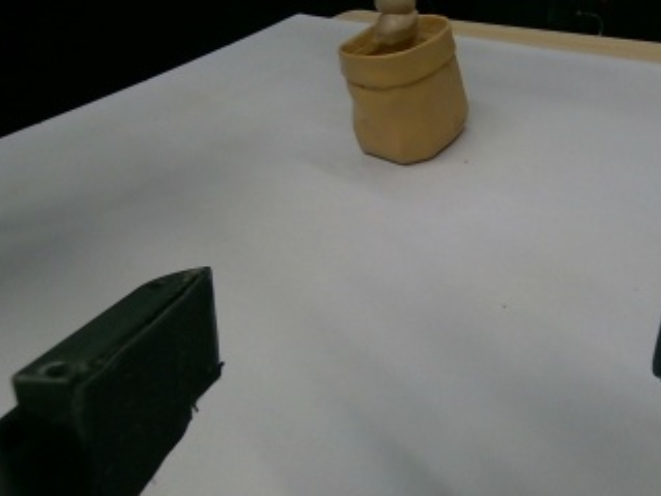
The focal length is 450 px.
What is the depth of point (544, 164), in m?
0.29
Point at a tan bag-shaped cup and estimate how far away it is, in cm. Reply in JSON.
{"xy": [407, 91], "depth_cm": 27.5}
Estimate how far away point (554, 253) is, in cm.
23.0
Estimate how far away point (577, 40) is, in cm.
46.8
